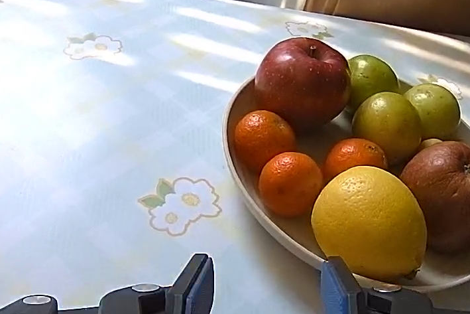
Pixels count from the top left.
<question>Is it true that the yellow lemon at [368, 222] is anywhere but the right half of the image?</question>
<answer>no</answer>
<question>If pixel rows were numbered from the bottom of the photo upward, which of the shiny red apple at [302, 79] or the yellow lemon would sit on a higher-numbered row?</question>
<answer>the shiny red apple</answer>
